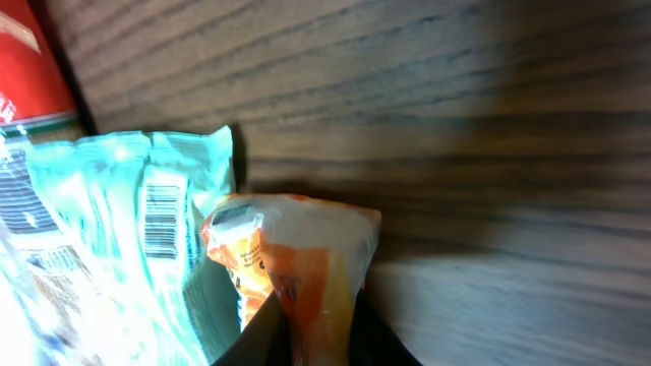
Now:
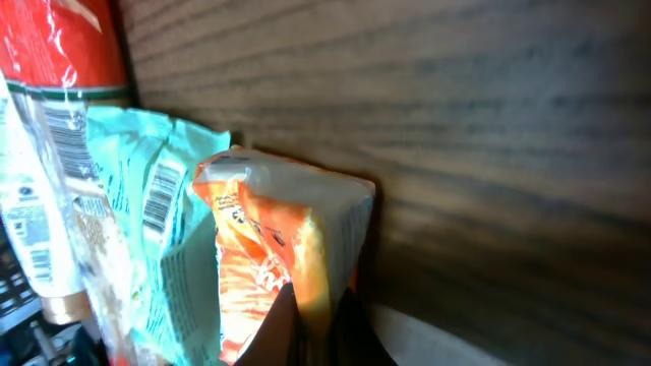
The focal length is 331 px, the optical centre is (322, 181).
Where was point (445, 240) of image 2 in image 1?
[506, 183]
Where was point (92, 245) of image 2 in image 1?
[61, 308]
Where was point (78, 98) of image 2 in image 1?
[20, 133]
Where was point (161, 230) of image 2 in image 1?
[172, 256]
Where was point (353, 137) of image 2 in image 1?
[391, 103]
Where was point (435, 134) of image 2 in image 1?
[486, 79]
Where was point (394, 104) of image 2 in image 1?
[436, 58]
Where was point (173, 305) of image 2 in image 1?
[202, 342]
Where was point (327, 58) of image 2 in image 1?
[350, 26]
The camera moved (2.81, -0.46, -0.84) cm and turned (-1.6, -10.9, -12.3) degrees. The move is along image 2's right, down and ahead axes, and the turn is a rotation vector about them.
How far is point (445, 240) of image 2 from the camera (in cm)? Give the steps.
Same point in image 1: (506, 183)
Lens distortion: small
Without the rotation = (506, 183) rotated by (1.6, 10.9, 12.3) degrees = (594, 225)
Parallax in x = 594 - 445 = 149 px
Pixels from centre = 594 - 322 = 272 px
Depth = (focal length · move right - pixels from centre · move ahead) / parallax = (331 · 2.81 - 272 · (-0.84)) / 149 = (930.11 - (-228.48)) / 149 = 1158.59 / 149 = 7.8 cm
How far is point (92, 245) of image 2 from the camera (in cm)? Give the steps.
Same point in image 1: (61, 308)
Lens distortion: small
Without the rotation = (61, 308) rotated by (1.6, 10.9, 12.3) degrees = (135, 238)
Parallax in x = 135 - 92 = 43 px
Pixels from centre = 135 - 322 = -187 px
Depth = (focal length · move right - pixels from centre · move ahead) / parallax = (331 · 2.81 - (-187) · (-0.84)) / 43 = (930.11 - 157.08) / 43 = 773.03 / 43 = 18.0 cm
